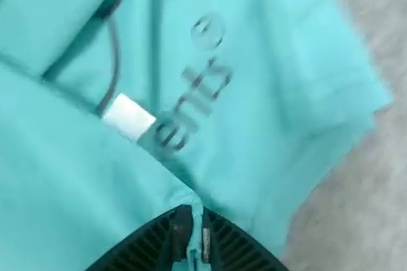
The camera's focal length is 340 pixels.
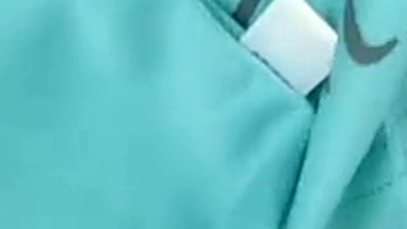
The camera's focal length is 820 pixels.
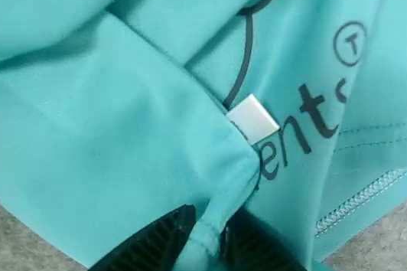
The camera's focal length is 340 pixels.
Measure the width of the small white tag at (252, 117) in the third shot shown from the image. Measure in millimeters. 15 millimetres
